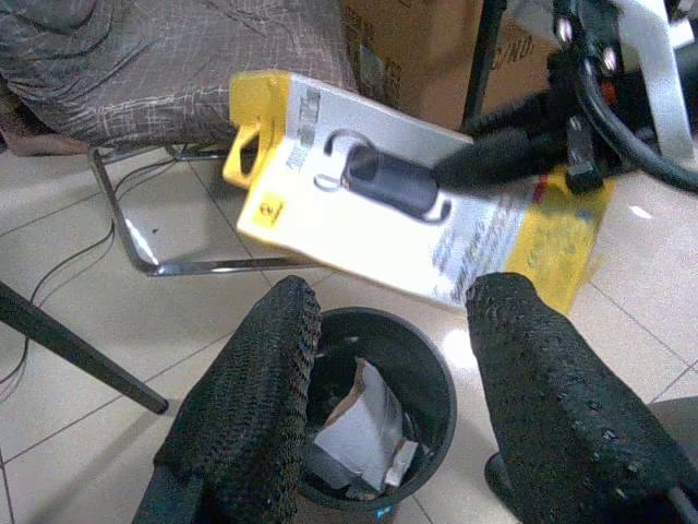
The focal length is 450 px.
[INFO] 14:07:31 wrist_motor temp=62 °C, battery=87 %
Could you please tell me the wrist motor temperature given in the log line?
62 °C

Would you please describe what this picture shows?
A yellow and white retail package is held by a dark gripper above a tiled floor, near a black bin with scraps in it and a metal-framed seat draped in grey fabric.

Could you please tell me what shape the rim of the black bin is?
Round

Depth to the point at (350, 76), please.
~67.2cm.

I need the actual distance from the bin at (436, 377) to the point at (399, 467), not the on-screen one.
~16.3cm.

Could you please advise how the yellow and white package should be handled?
Please grip it gently by its edges so the packaging isn't crushed.

